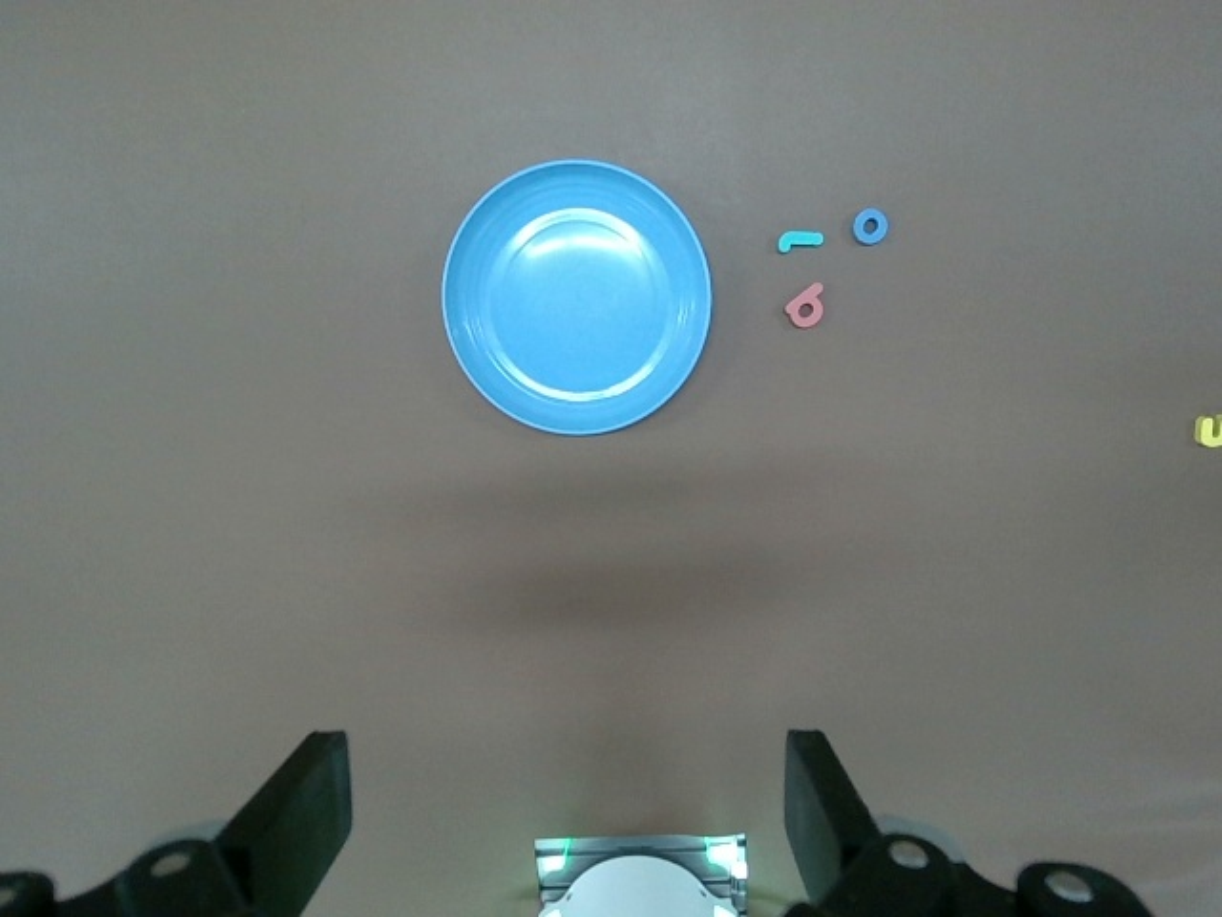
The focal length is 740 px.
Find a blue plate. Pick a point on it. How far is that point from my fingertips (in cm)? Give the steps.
Where the fingertips would meet: at (570, 746), depth ~ 16.4 cm
Blue plate: at (575, 285), depth ~ 55.8 cm
Ahead = object depth - fingertip depth = 55.8 - 16.4 = 39.4 cm
Right of the fingertips ~ -2.1 cm
Down from the fingertips ~ -19.9 cm
Total distance = sqrt(ahead**2 + right**2 + down**2) = sqrt(39.4**2 + (-2.1)**2 + (-19.9)**2) = 44.2 cm
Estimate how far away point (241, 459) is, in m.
0.599
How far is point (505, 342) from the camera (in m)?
0.568
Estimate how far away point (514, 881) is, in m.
0.690
